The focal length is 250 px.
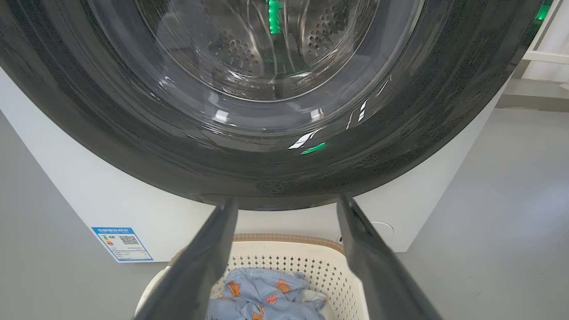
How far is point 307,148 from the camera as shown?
0.975 ft

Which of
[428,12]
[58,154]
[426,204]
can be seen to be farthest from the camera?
[426,204]

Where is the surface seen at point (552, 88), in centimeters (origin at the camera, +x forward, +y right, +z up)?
(114.3, 132.4, 35.3)

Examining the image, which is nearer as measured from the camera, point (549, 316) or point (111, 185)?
point (111, 185)

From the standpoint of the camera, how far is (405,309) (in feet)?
0.20

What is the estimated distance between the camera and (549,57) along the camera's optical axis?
42.64 inches

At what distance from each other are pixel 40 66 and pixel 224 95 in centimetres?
16.8

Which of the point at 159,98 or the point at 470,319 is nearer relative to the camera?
the point at 159,98

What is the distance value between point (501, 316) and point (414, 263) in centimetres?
16.7

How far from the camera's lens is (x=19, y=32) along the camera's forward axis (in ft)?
0.67

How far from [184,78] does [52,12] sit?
0.12 meters

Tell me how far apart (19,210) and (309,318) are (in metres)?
0.72

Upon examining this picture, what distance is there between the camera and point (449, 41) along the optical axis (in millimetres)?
214

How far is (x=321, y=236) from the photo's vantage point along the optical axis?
1.486 feet

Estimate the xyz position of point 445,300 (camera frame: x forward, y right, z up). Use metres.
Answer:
(0.452, 0.300, -0.263)

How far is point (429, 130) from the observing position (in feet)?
0.85

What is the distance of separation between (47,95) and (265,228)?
322mm

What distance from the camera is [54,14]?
214mm

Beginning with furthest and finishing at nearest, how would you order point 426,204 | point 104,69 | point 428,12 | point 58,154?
1. point 426,204
2. point 58,154
3. point 104,69
4. point 428,12

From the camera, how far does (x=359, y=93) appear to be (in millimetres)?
280

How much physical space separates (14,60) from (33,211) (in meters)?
0.56

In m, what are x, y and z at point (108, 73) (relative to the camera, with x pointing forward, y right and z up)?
(0.249, -0.171, 0.085)

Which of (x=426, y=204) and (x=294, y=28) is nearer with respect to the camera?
(x=294, y=28)
